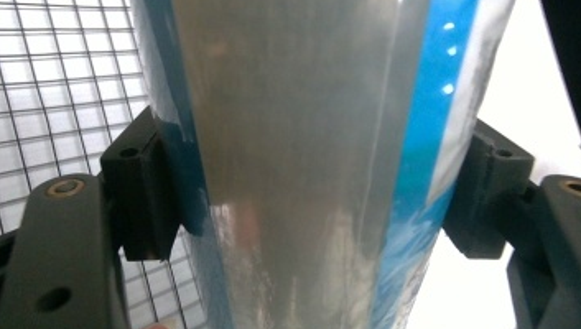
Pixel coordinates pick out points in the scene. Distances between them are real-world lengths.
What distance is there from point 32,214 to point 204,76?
0.043 meters

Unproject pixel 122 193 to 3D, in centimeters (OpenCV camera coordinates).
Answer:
(-3.7, 0.6, 7.7)

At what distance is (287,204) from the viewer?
2.68 inches

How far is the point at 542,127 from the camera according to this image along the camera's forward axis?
518mm

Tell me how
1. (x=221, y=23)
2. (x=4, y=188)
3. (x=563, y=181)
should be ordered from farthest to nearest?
(x=4, y=188), (x=563, y=181), (x=221, y=23)

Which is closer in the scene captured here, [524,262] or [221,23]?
[221,23]

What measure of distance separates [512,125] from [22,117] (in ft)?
1.766

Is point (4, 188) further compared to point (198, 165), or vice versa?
point (4, 188)

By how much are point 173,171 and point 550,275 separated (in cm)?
8.1

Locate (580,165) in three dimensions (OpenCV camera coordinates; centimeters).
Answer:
(44.2, 0.1, 55.2)

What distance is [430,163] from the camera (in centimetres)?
6.8

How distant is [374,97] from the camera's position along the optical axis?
5.7 centimetres

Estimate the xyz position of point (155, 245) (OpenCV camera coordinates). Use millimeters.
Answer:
(-31, 18, 81)

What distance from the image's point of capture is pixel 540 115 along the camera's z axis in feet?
1.716

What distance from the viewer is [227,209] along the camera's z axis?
0.072 meters

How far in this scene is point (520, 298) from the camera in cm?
7.6

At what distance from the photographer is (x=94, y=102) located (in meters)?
0.316

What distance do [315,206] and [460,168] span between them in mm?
35

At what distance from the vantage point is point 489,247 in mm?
87

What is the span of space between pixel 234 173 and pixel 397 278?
0.046 meters

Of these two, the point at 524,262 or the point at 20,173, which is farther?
the point at 20,173

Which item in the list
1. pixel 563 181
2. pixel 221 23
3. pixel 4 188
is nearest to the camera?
pixel 221 23

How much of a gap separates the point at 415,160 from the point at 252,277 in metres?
0.043
